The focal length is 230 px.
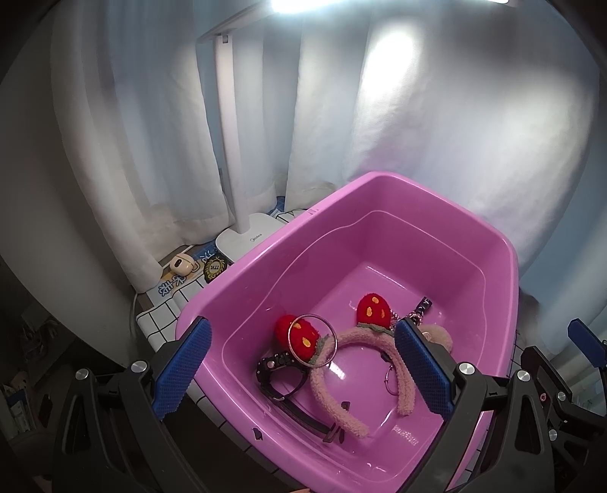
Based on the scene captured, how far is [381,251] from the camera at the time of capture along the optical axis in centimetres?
39.0

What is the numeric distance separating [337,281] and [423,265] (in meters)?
0.15

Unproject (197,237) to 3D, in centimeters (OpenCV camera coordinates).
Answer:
(-21.6, -3.3, 44.0)

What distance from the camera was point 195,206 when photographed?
0.38 meters

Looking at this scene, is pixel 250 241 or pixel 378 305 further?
pixel 250 241

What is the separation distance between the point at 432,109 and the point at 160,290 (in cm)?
53.9

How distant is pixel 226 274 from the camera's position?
0.18 meters

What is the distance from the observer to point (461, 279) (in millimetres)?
306

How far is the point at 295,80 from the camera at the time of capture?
1.059 ft

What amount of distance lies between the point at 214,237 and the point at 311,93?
328mm

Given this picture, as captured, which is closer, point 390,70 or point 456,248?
point 390,70

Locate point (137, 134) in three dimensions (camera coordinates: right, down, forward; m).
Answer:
(-0.250, -0.181, 0.251)

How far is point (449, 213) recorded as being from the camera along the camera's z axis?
0.28 meters

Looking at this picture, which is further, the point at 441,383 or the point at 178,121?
the point at 178,121

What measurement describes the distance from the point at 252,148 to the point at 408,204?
0.28m

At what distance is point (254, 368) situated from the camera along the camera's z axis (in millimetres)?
273

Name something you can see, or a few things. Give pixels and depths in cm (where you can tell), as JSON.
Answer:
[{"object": "dark round badge", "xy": [215, 268]}, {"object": "small cream earbud case", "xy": [180, 262], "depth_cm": 40.2}, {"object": "pink plastic tub", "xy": [429, 197], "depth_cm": 29.1}]

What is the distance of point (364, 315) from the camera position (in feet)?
1.06
